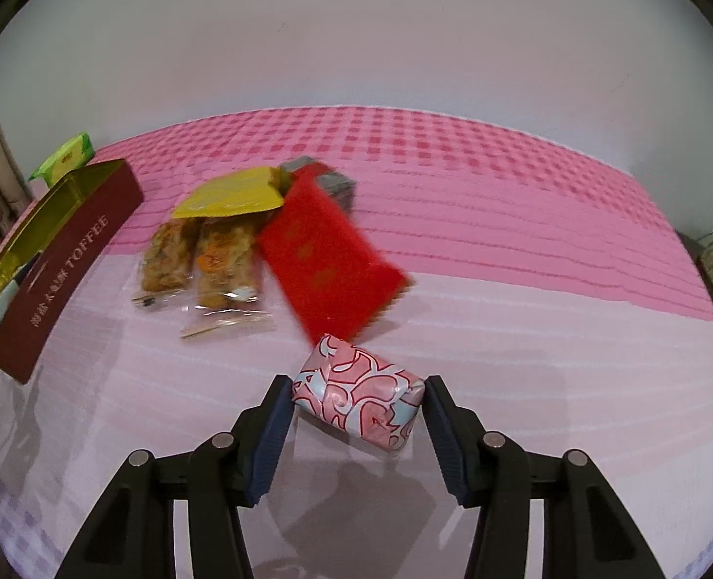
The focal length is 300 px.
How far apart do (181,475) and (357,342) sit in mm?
110

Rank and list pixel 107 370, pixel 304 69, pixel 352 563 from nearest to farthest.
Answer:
pixel 352 563 < pixel 107 370 < pixel 304 69

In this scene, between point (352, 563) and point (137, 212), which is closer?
point (352, 563)

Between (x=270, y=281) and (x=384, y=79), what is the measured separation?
33.3cm

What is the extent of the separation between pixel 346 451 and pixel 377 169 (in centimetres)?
22.8

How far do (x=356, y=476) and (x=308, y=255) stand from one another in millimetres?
111

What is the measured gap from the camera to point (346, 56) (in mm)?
312

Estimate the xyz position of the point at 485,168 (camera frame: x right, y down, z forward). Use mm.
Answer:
(131, -125, 268)

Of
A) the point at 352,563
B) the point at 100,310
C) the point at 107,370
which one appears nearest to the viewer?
the point at 352,563

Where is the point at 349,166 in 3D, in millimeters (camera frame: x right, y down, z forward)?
(-6, -114, 260)

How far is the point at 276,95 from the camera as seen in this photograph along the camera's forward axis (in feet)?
1.19

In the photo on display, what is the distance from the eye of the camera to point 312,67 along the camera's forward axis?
1.074 feet

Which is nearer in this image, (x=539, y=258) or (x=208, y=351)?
(x=208, y=351)

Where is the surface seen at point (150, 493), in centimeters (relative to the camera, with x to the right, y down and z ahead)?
(-5.1, 4.9, 4.8)

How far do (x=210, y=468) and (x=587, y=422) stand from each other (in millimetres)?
183

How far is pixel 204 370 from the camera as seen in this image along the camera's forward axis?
144mm

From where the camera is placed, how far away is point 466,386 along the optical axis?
14.0cm

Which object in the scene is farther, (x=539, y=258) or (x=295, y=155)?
(x=295, y=155)

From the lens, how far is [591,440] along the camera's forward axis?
4.50 inches

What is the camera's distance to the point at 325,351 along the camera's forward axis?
11.2 cm

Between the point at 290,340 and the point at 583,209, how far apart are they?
1.010 feet

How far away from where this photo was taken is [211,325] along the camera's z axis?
6.32 inches

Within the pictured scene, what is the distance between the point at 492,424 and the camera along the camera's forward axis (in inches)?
5.00
